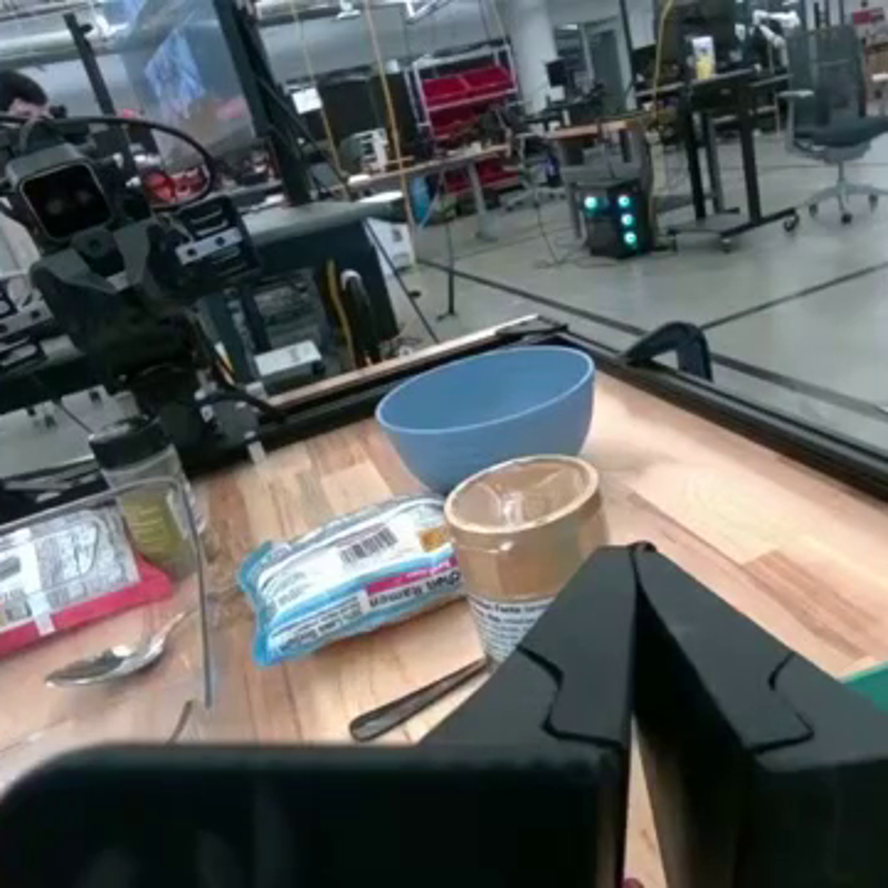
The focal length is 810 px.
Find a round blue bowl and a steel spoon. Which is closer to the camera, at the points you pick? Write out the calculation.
Round blue bowl: at (489, 386), depth ≈ 60.6 cm
Steel spoon: at (122, 662), depth ≈ 43.2 cm
Depths: 43.2 < 60.6
Closer to the camera: steel spoon
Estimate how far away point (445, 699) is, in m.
0.369
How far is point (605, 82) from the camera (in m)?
5.015
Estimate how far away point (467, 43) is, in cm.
497.2
